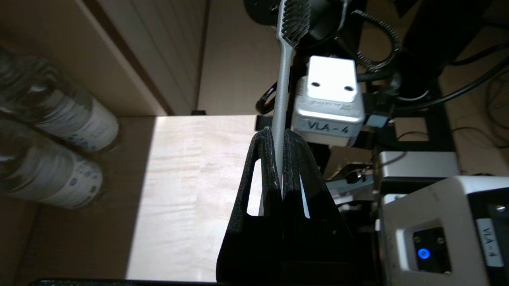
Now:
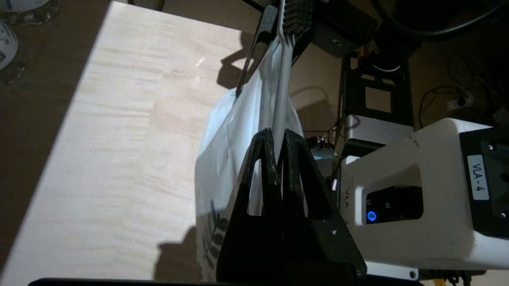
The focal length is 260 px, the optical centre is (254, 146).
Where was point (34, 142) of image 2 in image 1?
[120, 243]
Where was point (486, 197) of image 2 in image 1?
[500, 263]
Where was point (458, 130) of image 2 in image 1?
[465, 191]
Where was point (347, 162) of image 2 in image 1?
[386, 201]
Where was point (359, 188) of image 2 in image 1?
[400, 231]
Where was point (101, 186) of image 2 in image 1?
[167, 271]
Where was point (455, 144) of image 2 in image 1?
[465, 206]
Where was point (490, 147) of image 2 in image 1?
[501, 208]
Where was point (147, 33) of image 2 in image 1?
[184, 137]
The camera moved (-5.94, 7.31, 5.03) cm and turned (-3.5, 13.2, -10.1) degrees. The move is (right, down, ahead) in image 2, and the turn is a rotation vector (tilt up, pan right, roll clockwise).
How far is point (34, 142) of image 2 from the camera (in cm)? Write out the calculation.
Match in image 1: (120, 243)
Lens distortion: small
Corrected for the turn = (120, 243) rotated by (3.5, -13.2, 10.1) degrees = (19, 206)
Parallax in y = 206 - 142 = 64 px
Pixels from centre = 206 - 146 = 60 px
Depth = (focal length × move down - pixels from centre × move ahead) / parallax = (260 × 7.31 - 60 × 5.03) / 64 = (1900.6 - 301.8) / 64 = 1598.8 / 64 = 25.0 cm
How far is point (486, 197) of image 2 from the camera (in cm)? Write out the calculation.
Match in image 1: (500, 263)
Lens distortion: small
Corrected for the turn = (500, 263) rotated by (3.5, -13.2, 10.1) degrees = (384, 258)
Parallax in x = 384 - 486 = -102 px
Pixels from centre = 384 - 254 = 130 px
Depth = (focal length × move right - pixels from centre × move ahead) / parallax = (260 × (-5.94) - 130 × 5.03) / (-102) = (-1544.4 - 653.9) / (-102) = -2198.3 / (-102) = 21.6 cm
